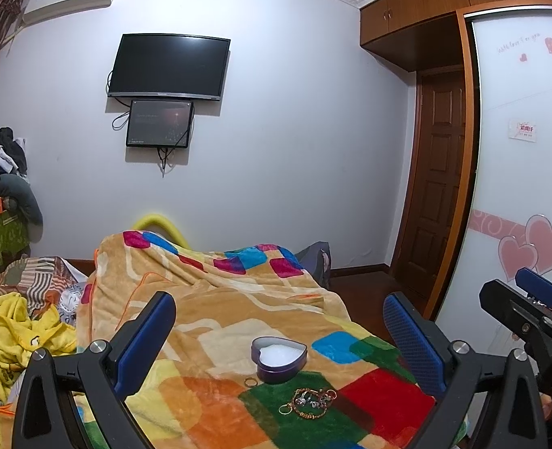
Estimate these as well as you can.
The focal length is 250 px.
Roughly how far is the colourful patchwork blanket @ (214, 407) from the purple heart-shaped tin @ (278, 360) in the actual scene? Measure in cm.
Approximately 15.6cm
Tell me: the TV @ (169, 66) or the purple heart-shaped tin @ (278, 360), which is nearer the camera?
The purple heart-shaped tin
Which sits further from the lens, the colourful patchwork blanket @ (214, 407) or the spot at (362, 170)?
The spot at (362, 170)
